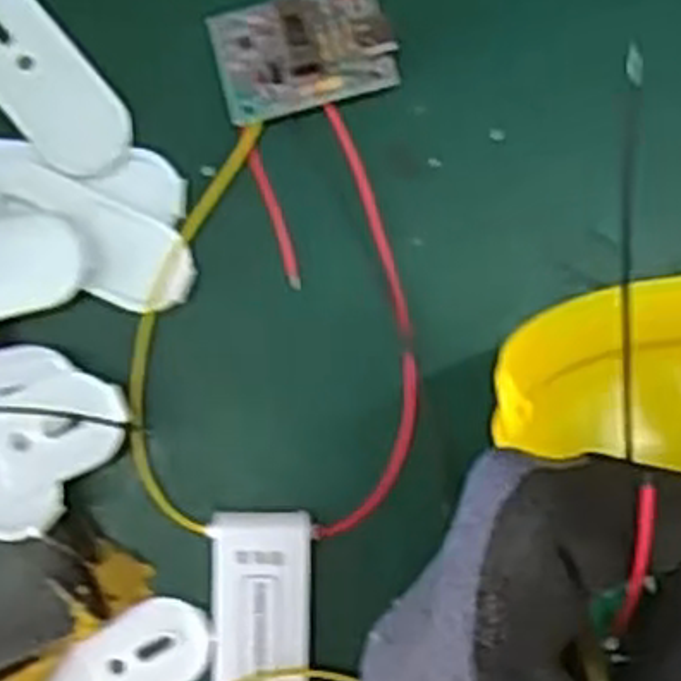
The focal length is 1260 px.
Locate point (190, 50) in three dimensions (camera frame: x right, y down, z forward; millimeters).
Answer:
(-32, -61, 276)

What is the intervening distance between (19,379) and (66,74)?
0.07 m

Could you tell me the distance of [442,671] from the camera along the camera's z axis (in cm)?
19.0

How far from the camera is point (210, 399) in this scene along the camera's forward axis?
0.27 m

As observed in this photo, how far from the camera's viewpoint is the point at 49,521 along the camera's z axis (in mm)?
252

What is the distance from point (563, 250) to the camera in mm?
276

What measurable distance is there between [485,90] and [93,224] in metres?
0.09

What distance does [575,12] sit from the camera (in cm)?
27.9

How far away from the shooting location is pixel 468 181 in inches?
10.88

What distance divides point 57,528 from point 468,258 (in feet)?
0.34

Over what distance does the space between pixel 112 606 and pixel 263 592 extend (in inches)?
1.27

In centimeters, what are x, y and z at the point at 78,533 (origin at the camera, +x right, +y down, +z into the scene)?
(-5.5, 4.0, 26.0)

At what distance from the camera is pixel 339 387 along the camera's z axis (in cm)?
27.1

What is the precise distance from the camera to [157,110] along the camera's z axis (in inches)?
10.82

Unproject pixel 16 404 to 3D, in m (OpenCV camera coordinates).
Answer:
(-0.065, 0.013, 0.253)

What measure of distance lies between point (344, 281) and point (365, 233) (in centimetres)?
1.1

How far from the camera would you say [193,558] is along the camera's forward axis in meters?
0.27

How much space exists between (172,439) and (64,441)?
0.03m
